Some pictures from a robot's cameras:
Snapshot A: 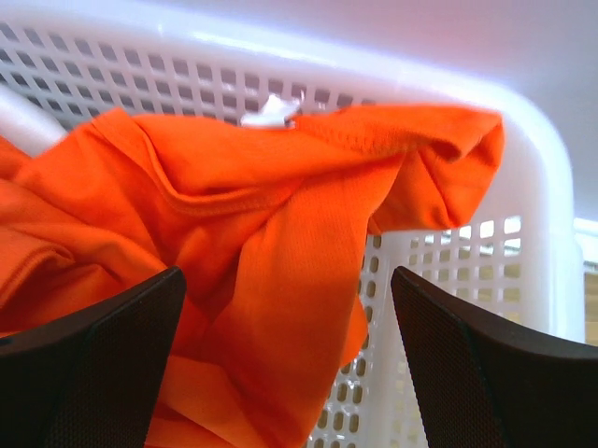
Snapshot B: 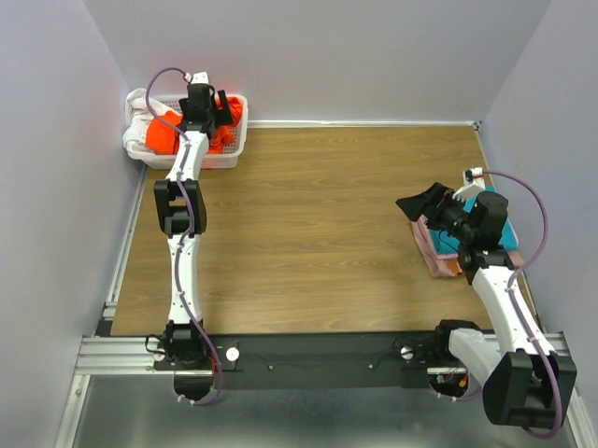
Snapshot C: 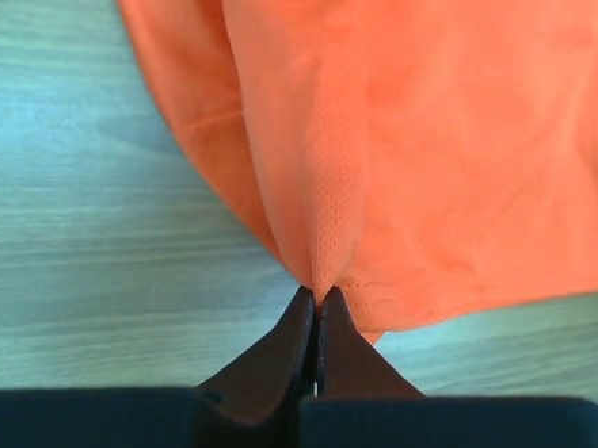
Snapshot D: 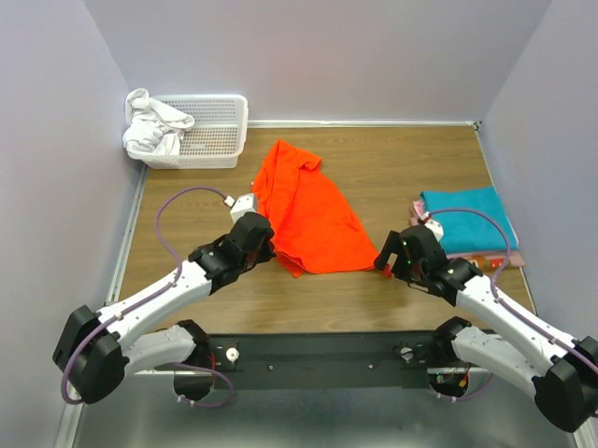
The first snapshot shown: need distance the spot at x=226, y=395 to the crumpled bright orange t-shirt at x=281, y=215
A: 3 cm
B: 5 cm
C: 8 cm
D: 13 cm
C
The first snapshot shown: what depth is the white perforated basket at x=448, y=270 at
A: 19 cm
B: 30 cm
A
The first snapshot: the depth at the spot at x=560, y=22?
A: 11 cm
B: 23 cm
A
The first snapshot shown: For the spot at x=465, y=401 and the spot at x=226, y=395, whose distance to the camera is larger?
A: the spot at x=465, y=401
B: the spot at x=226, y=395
B
